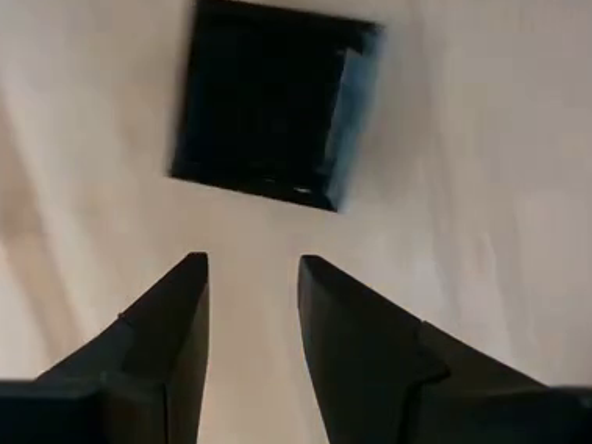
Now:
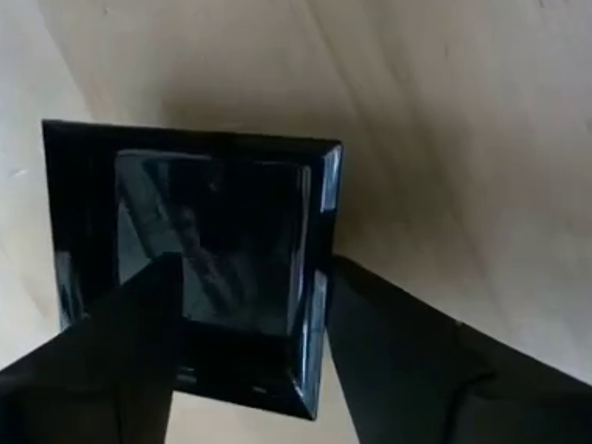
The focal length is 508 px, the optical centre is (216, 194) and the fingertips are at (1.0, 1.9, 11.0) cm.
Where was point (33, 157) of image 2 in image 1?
[159, 25]
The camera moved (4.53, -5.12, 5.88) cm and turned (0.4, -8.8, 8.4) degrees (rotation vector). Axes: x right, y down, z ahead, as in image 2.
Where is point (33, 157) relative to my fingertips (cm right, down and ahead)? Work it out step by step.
In image 1: (159, 25)
Lens distortion: small
With the camera's turn undone = (159, 25) rotated by (-0.4, 8.8, -8.4) degrees = (214, 35)
Shift in x = 214 − 33 = 181 px
Pixels from centre = 214 − 216 = -2 px
Depth = (focal length × move right − pixels from centre × move ahead) ÷ shift = (508 × 4.53 − (-2) × 5.88) ÷ 181 = (2301.24 − (-11.76)) ÷ 181 = 2313 ÷ 181 = 12.8 cm
Right of the camera = (x − centre x) × depth ÷ focal length = (33 − 216) × 12.8 ÷ 508 = -4.6 cm
Down from the camera = (y − centre y) × depth ÷ focal length = (157 − 194) × 12.8 ÷ 508 = -0.9 cm
From the fingertips = (right, down, depth) − fingertips = (-4.6, -0.9, 12.8) − (1.0, 1.9, 11.0) = (-5.6, -2.8, 1.8) cm
Is that point where the fingertips would close? no
